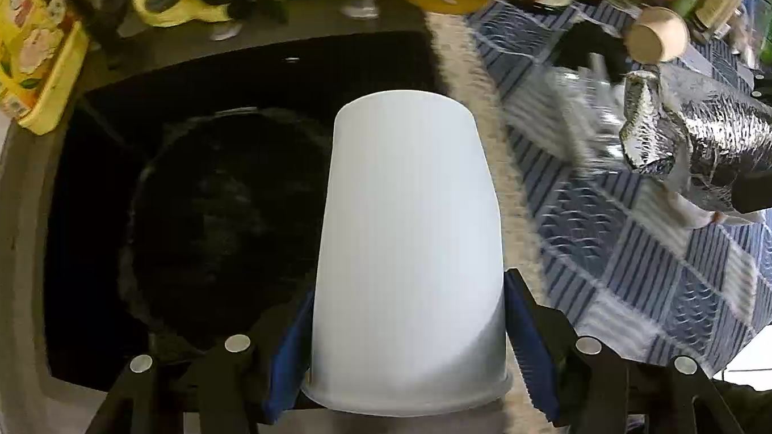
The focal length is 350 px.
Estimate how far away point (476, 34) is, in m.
0.313
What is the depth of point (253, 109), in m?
0.318
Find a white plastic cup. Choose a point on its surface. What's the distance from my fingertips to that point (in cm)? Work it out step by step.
Where the fingertips would meet: pixel (415, 280), depth: about 13.1 cm
White plastic cup: pixel (409, 323), depth: about 7.8 cm
Forward = object depth - fingertip depth = 7.8 - 13.1 = -5.3 cm
Right of the fingertips: about -0.1 cm
Down from the fingertips: about -0.3 cm
Total distance = sqrt(forward^2 + right^2 + down^2) = sqrt((-5.3)^2 + (-0.1)^2 + (-0.3)^2) = 5.3 cm
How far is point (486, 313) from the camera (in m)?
0.088
